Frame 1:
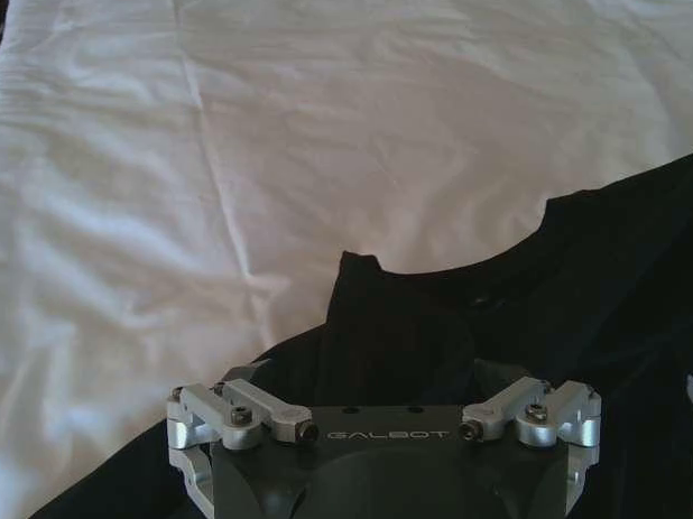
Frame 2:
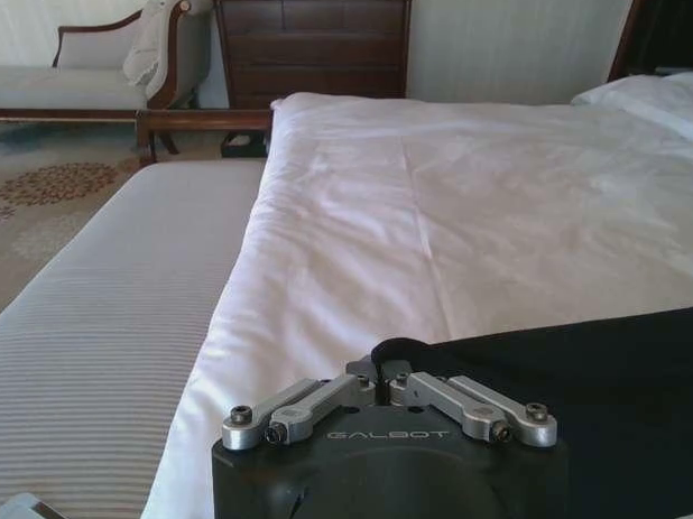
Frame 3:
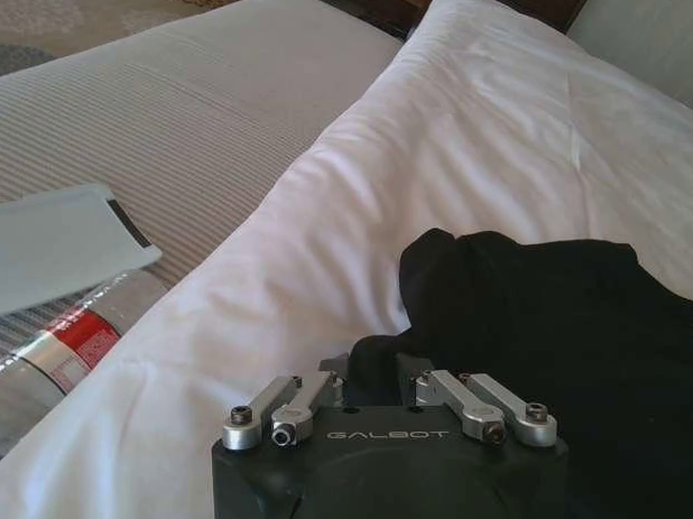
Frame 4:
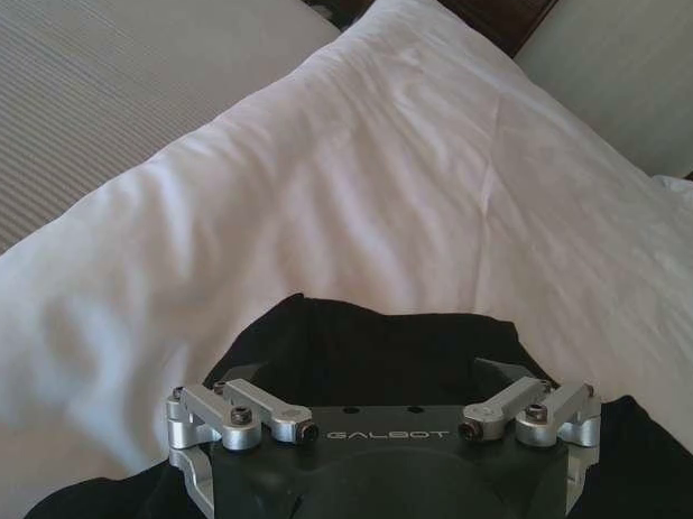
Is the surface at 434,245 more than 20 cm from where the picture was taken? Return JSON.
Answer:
{"estimate": true}
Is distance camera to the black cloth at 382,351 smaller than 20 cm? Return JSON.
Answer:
{"estimate": false}
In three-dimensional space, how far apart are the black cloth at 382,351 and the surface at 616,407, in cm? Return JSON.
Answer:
{"estimate_cm": 25.8}
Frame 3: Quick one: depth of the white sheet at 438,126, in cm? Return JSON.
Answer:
{"estimate_cm": 55.6}
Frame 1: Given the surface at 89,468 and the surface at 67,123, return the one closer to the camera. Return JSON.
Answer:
{"estimate": "surface at 89,468"}
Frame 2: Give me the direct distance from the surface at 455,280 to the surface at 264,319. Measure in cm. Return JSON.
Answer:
{"estimate_cm": 26.4}
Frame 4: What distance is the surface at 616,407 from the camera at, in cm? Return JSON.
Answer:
{"estimate_cm": 40.7}
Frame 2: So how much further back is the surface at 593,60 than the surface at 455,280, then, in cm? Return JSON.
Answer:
{"estimate_cm": 255.3}
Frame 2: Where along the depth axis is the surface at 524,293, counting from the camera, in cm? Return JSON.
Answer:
{"estimate_cm": 59.5}
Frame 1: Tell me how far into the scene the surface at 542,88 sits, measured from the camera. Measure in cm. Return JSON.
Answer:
{"estimate_cm": 57.4}
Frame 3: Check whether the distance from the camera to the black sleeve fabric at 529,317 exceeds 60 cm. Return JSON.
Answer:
{"estimate": false}
